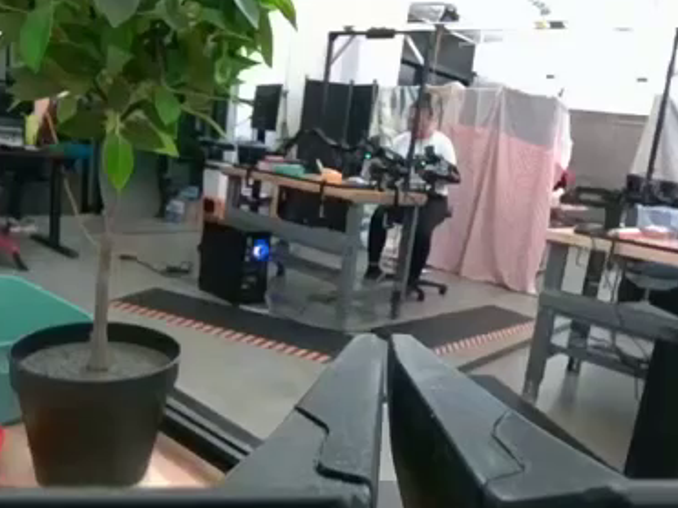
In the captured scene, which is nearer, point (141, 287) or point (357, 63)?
point (141, 287)

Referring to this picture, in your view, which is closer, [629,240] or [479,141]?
[629,240]

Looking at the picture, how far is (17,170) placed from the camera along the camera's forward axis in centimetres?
402.4

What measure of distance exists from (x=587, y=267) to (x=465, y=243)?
7.392ft

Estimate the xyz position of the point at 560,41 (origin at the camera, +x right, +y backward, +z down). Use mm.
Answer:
(1869, -5044, -1799)

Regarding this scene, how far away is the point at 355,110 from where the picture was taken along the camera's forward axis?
4.09 metres

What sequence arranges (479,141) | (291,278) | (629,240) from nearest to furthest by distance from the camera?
(629,240) → (291,278) → (479,141)

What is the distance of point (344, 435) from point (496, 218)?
493.9 cm

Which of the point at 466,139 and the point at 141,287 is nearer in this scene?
the point at 141,287

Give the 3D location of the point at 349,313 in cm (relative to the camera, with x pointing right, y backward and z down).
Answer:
(6.5, -357.9, 35.7)

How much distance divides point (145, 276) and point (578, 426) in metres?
2.65

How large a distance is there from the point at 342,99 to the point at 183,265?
158.0 cm

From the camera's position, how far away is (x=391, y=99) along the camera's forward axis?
176.46 inches

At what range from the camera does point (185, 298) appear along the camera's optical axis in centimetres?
351.4

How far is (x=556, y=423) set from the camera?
8.667 feet

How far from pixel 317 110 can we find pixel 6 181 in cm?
217.0

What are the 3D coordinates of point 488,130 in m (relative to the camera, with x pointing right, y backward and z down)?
(1.196, -4.773, -0.985)

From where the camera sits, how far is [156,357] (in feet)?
1.43

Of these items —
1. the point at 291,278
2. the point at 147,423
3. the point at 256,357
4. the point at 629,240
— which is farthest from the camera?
the point at 291,278

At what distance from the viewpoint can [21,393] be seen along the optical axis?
39.9 cm

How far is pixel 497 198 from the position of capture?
4.80m

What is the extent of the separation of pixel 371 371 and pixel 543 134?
4.88 m

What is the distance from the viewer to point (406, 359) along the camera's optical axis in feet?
0.30
